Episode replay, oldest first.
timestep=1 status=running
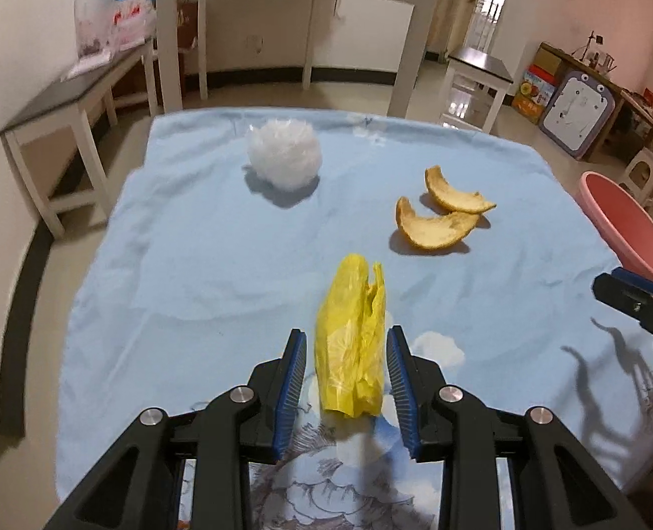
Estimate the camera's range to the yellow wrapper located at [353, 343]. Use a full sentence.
The distance from the camera to the yellow wrapper located at [353, 343] comes out to 148 mm.
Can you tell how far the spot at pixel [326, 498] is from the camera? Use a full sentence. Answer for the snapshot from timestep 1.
The distance from the camera to the spot at pixel [326, 498] is 117 mm.
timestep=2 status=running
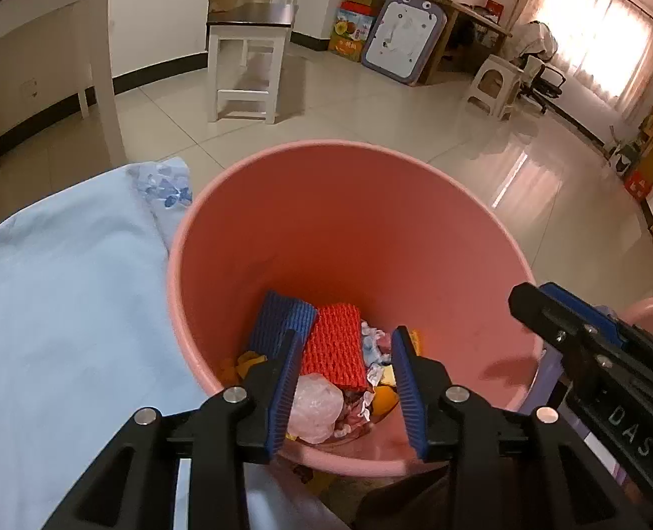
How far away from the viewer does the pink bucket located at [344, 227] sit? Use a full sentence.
The pink bucket located at [344, 227] is at a depth of 274 mm.
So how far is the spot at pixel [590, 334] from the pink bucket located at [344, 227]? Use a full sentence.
As the crow flies, the spot at pixel [590, 334] to the pink bucket located at [344, 227] is 219 mm.
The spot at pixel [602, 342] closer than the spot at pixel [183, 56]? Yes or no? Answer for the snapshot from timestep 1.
yes
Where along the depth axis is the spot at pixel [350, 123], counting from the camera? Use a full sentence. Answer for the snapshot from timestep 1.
Relative to the camera, the spot at pixel [350, 123] sits at a depth of 325 mm.
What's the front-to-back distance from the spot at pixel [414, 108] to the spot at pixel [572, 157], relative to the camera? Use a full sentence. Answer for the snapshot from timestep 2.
The spot at pixel [572, 157] sits deeper in the scene than the spot at pixel [414, 108], by 458 mm.
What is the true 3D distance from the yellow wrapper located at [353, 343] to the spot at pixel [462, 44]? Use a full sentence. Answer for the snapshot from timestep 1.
The estimated distance from the spot at pixel [462, 44] to the yellow wrapper located at [353, 343] is 3707 mm.
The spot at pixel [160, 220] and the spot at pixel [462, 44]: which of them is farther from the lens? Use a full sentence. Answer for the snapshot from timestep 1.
Looking at the spot at pixel [160, 220] and the spot at pixel [462, 44], the one further back is the spot at pixel [462, 44].
